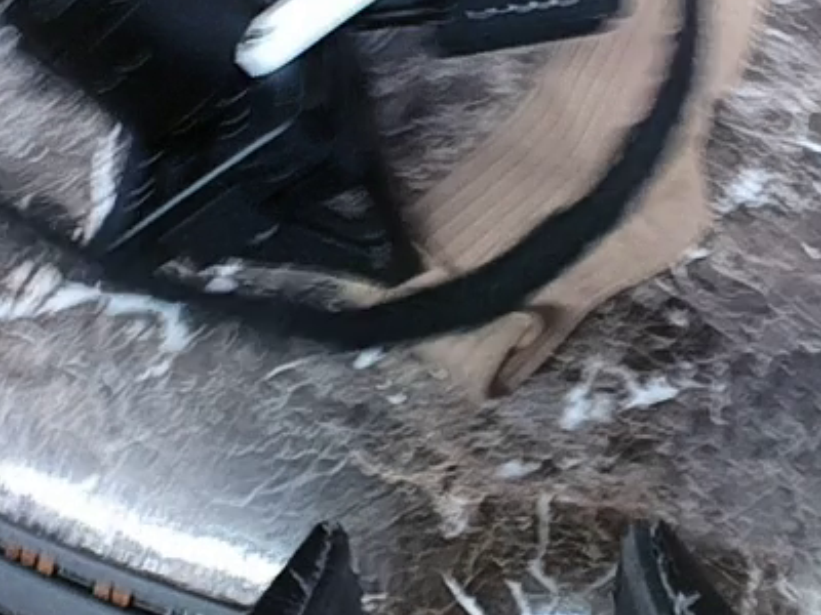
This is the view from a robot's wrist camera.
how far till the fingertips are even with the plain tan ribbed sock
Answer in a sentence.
The remaining forward travel before the fingers are even with the plain tan ribbed sock is 195 mm.
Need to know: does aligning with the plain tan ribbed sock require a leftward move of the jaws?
No.
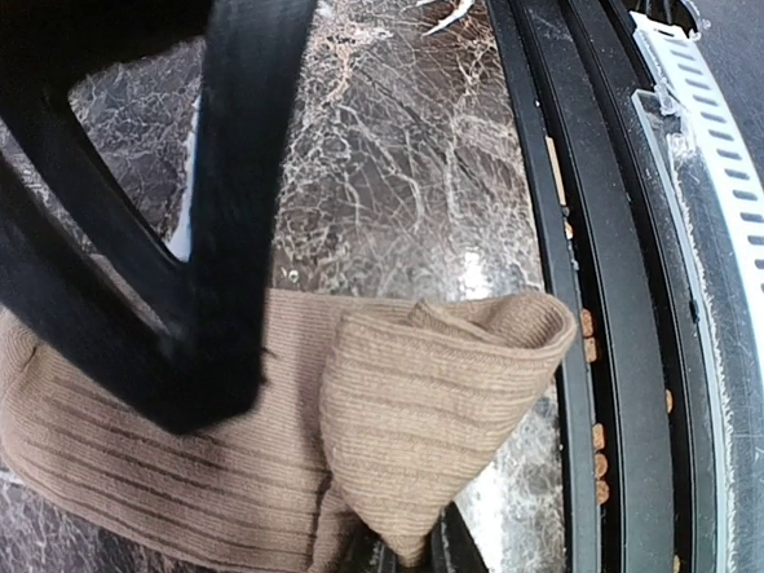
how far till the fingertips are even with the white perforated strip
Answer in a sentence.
The remaining forward travel before the fingers are even with the white perforated strip is 152 mm.
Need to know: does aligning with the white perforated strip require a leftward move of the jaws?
No.
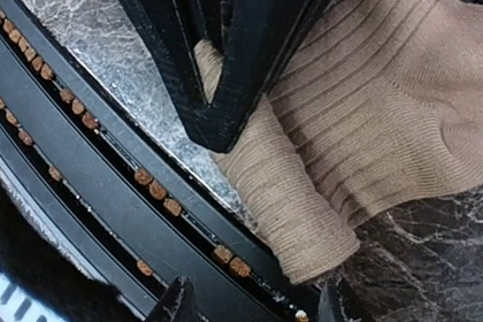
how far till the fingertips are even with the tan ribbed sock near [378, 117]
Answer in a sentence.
The remaining forward travel before the fingers are even with the tan ribbed sock near [378, 117] is 59 mm.
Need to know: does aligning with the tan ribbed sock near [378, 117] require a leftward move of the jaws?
No.
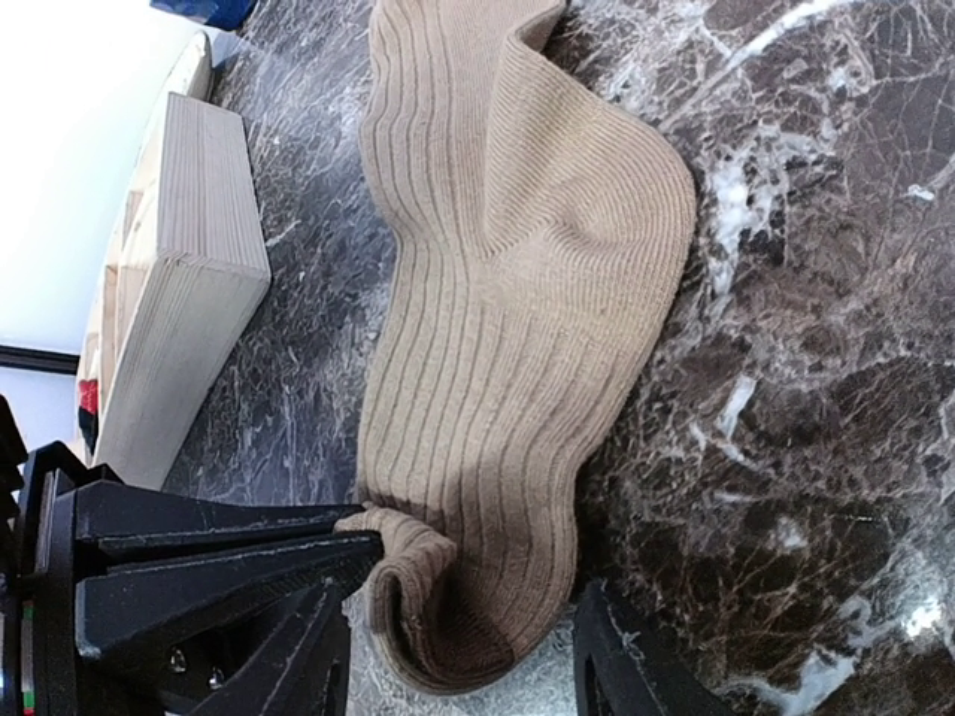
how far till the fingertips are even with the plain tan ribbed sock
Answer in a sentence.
The remaining forward travel before the fingers are even with the plain tan ribbed sock is 52 mm.
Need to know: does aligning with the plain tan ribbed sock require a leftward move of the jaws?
No.
